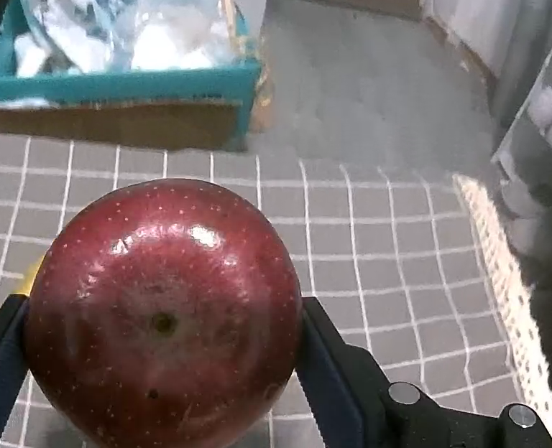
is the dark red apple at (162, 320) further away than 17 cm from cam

no

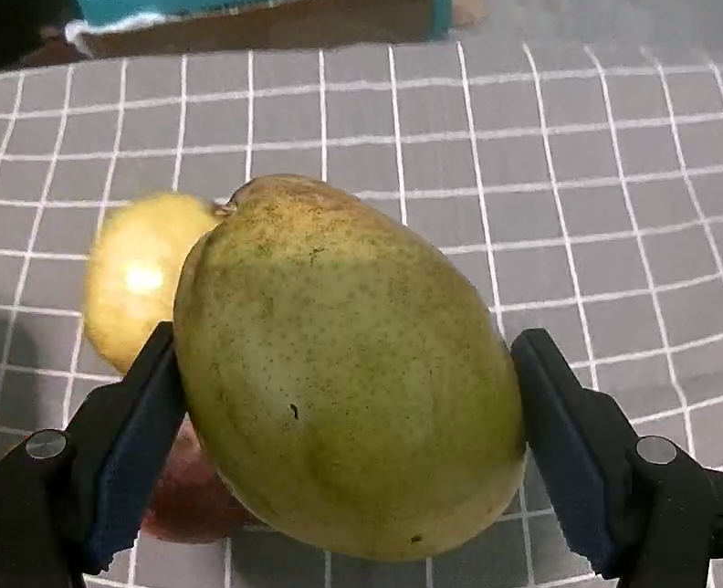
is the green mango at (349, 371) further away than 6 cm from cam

yes

